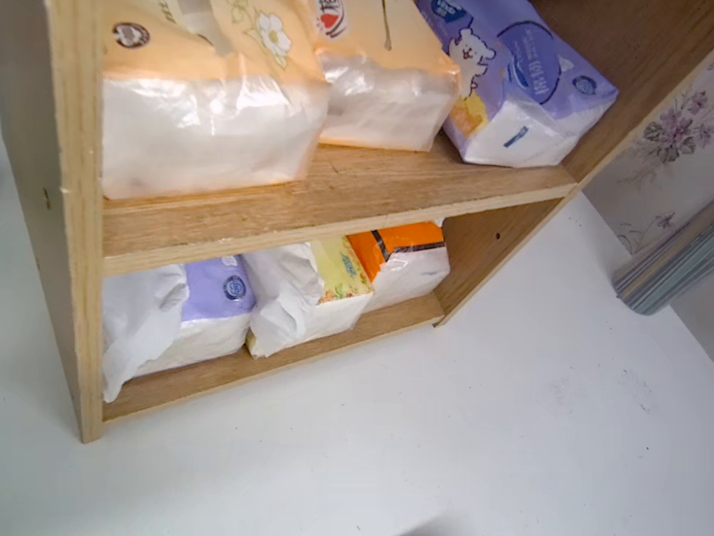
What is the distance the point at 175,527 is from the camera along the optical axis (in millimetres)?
270

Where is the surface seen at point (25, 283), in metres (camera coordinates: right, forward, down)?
(-0.236, 0.316, 0.010)

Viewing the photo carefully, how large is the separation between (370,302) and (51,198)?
0.868 ft

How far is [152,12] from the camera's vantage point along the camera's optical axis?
0.165m

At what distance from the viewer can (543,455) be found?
432 millimetres

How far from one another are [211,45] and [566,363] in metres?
0.468

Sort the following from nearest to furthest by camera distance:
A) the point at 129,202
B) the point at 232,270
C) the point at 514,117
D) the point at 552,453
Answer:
1. the point at 129,202
2. the point at 514,117
3. the point at 232,270
4. the point at 552,453

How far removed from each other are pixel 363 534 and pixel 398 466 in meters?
0.058

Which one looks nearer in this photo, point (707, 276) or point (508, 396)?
point (508, 396)

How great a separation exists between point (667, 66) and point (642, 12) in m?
0.033

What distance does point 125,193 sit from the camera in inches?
7.01

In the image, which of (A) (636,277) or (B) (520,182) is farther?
(A) (636,277)

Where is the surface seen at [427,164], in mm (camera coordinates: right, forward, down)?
(37, 284, -53)

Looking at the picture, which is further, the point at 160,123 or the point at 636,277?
the point at 636,277

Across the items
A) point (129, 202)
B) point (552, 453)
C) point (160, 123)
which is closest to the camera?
point (160, 123)

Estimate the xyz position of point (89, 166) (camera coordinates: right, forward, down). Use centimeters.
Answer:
(-7.6, 13.0, -2.7)

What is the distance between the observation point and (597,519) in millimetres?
416

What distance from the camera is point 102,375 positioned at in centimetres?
23.1

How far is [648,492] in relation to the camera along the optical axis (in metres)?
0.461

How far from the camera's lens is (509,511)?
38.3 centimetres

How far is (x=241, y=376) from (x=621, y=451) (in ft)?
1.242

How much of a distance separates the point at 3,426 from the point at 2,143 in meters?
0.233

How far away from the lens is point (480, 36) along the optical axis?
281 mm
